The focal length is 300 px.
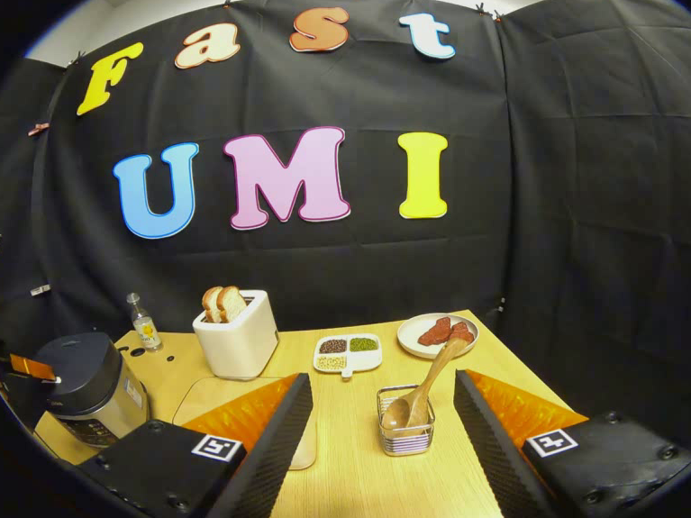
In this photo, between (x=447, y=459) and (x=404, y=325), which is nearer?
(x=447, y=459)

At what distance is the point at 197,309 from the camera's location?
0.828 m

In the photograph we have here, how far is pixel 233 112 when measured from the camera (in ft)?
2.311

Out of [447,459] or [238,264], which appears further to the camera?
[238,264]

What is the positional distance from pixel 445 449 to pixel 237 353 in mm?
438

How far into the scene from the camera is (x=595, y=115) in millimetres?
494

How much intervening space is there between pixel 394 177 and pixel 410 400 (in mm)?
704

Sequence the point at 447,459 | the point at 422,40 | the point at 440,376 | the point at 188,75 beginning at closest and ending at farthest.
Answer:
the point at 447,459, the point at 440,376, the point at 188,75, the point at 422,40

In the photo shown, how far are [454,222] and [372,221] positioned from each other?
28.1 cm

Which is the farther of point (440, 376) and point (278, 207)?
point (278, 207)

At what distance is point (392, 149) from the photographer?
2.684 ft

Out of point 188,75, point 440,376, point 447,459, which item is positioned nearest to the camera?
point 447,459

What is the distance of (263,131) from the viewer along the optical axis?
0.738 meters

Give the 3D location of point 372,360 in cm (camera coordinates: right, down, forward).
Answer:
(5.5, 25.6, 60.3)

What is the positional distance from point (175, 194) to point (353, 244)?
57.8 cm

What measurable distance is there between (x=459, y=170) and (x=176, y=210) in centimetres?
90.4

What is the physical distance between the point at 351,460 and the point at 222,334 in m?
0.355

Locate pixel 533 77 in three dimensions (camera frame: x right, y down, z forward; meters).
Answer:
(0.635, -0.728, 0.652)

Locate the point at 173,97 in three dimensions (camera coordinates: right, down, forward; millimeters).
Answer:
(-559, -550, 641)

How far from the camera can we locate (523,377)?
1.500ft

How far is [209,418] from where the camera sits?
0.093m

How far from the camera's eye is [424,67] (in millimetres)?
753

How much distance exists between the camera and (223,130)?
0.715 meters
